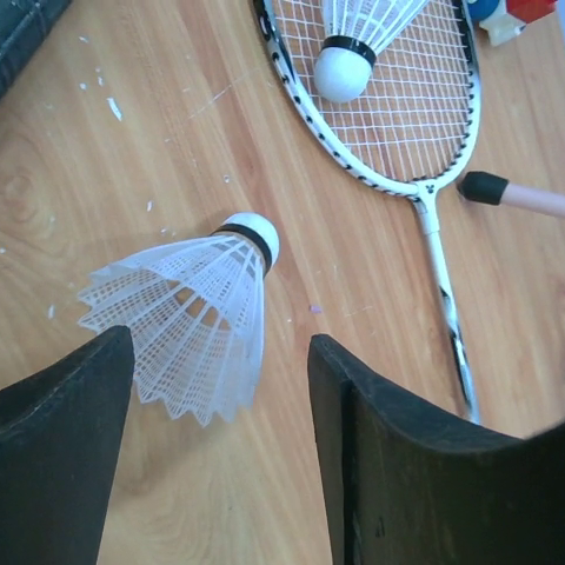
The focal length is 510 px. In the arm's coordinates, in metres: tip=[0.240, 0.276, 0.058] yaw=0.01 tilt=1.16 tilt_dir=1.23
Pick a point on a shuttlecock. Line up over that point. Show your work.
Shuttlecock: pixel (183, 326)
Spot straight below the gripper: (148, 345)
Error right in the picture ≈ 0.012 m
Error up in the picture ≈ 0.007 m
Picture right, in the arm's axes = (cos(yaw), sin(yaw)) = (cos(0.01), sin(0.01)) = (1.000, 0.010)
Picture up, in the arm's axes = (-sin(yaw), cos(yaw)) = (-0.010, 1.000)
Move = error right × picture right + error up × picture up = 0.012 × (1.000, 0.010) + 0.007 × (-0.010, 1.000) = (0.012, 0.007) m
Goal = tip + move = (0.240, 0.276) + (0.012, 0.007) = (0.252, 0.283) m
Distance to move = √(0.012² + 0.007²) = 0.014 m
Lined up already (within 0.02 m)? 0.014 < 0.02, so yes
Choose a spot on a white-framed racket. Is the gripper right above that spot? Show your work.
White-framed racket: pixel (398, 135)
Spot straight below the gripper: (148, 345)
Error right in the picture ≈ 0.151 m
Error up in the picture ≈ 0.121 m
Picture right, in the arm's axes = (cos(yaw), sin(yaw)) = (cos(0.01), sin(0.01)) = (1.000, 0.010)
Picture up, in the arm's axes = (-sin(yaw), cos(yaw)) = (-0.010, 1.000)
Move = error right × picture right + error up × picture up = 0.151 × (1.000, 0.010) + 0.121 × (-0.010, 1.000) = (0.150, 0.123) m
Goal = tip + move = (0.240, 0.276) + (0.150, 0.123) = (0.390, 0.399) m
Distance to move = √(0.150² + 0.123²) = 0.194 m
Lined up (within 0.02 m)? 0.194 ≥ 0.02, so no
